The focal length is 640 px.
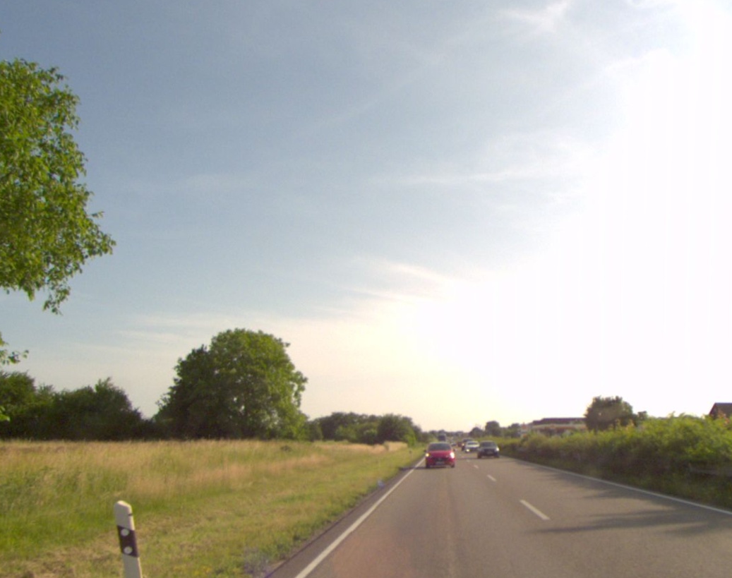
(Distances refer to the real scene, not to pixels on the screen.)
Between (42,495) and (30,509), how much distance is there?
26.5 inches

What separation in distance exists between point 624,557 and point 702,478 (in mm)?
9421

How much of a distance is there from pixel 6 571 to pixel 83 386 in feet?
167

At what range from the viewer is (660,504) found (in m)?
13.6

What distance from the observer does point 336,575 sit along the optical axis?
755 centimetres

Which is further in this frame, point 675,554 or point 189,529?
point 189,529

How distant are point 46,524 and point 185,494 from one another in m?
6.13

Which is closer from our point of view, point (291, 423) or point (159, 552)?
point (159, 552)

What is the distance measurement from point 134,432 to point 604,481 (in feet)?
144

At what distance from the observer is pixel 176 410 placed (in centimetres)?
5790

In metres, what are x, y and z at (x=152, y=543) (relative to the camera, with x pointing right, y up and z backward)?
(-3.85, -4.59, -11.39)

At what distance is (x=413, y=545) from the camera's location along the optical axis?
9.62 metres

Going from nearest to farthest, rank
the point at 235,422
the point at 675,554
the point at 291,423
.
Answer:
the point at 675,554 < the point at 235,422 < the point at 291,423

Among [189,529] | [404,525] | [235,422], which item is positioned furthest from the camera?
[235,422]

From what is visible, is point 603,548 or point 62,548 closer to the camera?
point 603,548

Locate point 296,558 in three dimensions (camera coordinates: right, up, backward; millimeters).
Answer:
(-1076, -4066, -9327)

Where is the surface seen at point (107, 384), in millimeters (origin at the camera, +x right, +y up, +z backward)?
(-21624, -8401, -56970)

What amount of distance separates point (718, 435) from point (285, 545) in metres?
13.2

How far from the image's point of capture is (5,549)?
997 cm

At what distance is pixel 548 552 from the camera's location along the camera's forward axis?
8321 millimetres

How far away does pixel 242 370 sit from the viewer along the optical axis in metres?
54.9

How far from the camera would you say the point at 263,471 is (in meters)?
27.2

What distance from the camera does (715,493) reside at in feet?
43.5
